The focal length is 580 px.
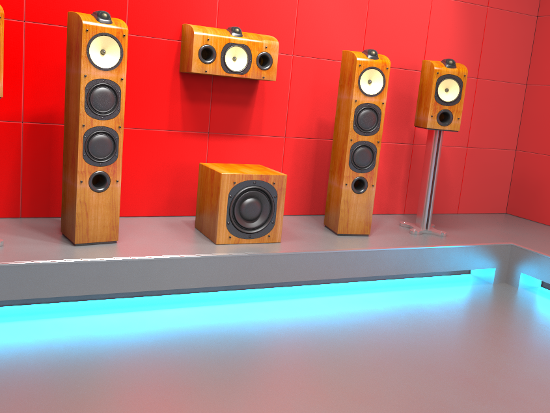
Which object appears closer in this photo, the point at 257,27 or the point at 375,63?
the point at 375,63

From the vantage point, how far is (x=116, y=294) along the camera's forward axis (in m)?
2.73

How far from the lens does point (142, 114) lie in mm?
3181

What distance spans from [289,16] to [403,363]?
2.12 meters

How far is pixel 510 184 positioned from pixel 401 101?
128 centimetres

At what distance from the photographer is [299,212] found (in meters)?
3.74

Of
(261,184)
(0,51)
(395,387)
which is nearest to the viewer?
(395,387)

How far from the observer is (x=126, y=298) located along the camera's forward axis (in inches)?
108

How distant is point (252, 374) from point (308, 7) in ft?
7.46

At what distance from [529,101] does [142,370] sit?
11.7 feet

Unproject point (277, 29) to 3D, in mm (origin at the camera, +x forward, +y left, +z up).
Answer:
(3409, -16, 1053)

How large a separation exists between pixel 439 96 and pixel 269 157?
108 centimetres

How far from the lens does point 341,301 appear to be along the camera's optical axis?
117 inches

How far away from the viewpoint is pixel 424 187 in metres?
3.56

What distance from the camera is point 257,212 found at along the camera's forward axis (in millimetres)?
2919

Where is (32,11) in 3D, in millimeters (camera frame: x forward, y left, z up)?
(2839, 1203, 968)

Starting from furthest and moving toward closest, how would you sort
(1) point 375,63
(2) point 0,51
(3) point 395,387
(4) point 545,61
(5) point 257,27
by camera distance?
(4) point 545,61 > (5) point 257,27 > (1) point 375,63 > (2) point 0,51 > (3) point 395,387

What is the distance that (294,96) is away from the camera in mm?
3551

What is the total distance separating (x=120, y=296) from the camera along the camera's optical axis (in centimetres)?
274

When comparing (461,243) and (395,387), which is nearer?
(395,387)

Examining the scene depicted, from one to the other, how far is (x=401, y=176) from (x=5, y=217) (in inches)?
99.2

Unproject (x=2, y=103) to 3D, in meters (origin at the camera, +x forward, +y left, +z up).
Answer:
(2.87, 1.36, 0.52)

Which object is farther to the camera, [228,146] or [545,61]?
[545,61]
